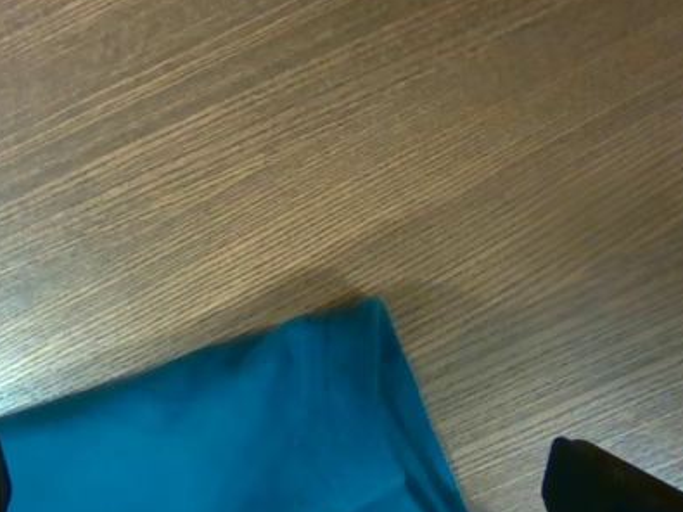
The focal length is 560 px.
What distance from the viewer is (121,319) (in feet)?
0.757

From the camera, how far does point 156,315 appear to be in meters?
0.231

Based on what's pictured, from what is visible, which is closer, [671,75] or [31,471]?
[31,471]

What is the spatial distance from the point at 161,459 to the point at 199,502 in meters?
0.023

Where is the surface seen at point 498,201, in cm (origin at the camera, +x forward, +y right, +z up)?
(23.9, 6.4, 2.3)

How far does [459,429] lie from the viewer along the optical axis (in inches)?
9.03

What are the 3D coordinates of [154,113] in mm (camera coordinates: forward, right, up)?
(240, -82, 63)

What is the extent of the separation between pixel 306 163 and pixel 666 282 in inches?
6.04

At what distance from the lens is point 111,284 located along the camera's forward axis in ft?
0.762

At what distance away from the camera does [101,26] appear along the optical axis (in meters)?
0.243

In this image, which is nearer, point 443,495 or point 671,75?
point 443,495

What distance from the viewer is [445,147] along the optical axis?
241 millimetres

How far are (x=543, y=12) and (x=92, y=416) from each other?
0.842 feet

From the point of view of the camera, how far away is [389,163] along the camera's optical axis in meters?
0.240

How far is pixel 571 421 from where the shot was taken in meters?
0.231

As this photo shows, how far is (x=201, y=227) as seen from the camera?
0.773ft

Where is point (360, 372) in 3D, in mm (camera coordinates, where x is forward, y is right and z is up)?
(229, 7, -47)

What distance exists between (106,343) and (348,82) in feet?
0.500

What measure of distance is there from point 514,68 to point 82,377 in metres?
0.225

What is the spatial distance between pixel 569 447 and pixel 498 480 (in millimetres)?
149
